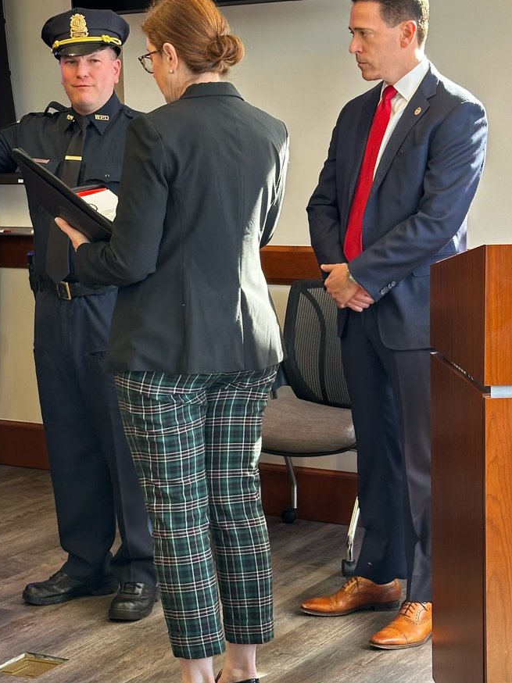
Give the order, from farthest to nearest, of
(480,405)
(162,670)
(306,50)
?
(306,50)
(162,670)
(480,405)

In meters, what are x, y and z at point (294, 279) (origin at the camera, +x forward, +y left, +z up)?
(4.18, -0.14, 0.23)

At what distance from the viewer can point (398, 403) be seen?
9.97 feet

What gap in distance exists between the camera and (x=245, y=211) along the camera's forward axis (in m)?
2.34

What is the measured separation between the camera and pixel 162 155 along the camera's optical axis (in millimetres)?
2235

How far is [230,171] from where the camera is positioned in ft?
7.54

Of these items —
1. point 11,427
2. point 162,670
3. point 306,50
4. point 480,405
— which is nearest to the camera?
point 480,405

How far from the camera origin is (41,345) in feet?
10.9

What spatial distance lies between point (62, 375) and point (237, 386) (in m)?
1.05

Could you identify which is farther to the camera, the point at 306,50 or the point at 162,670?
the point at 306,50

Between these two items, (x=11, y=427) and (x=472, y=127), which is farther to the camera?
(x=11, y=427)

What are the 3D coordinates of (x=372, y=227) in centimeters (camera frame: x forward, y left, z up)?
(303, -32, 31)

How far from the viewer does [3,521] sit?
4217 mm

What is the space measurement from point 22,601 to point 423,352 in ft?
4.70

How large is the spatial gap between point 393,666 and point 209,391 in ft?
3.11

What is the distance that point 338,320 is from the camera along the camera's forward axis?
3.27 meters

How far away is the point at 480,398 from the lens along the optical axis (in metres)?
2.12

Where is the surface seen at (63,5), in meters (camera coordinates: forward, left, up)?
(4.78, 0.83, 1.46)

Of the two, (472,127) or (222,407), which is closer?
(222,407)

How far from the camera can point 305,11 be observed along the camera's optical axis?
4.05 m

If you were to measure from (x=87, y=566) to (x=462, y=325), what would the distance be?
1.68 metres

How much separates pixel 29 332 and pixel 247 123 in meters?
2.91

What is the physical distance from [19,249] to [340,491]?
189 cm
